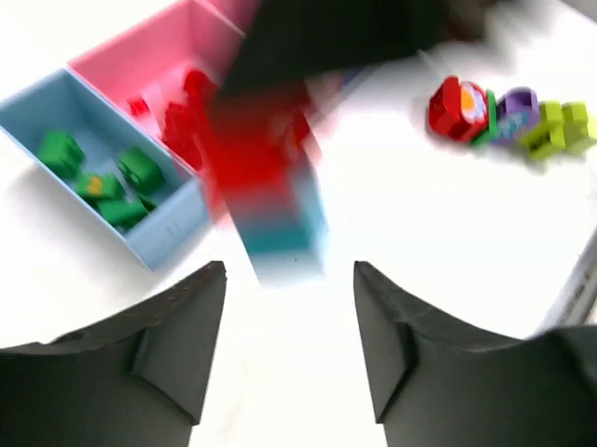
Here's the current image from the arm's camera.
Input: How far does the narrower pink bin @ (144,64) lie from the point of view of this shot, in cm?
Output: Roughly 38.0 centimetres.
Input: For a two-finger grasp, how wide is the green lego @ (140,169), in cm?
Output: The green lego @ (140,169): about 2.9 centimetres.
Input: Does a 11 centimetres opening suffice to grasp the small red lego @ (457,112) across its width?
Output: yes
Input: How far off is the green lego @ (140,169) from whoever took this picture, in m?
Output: Its depth is about 0.324 metres.
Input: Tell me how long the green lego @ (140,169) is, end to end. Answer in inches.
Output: 1.6 inches.
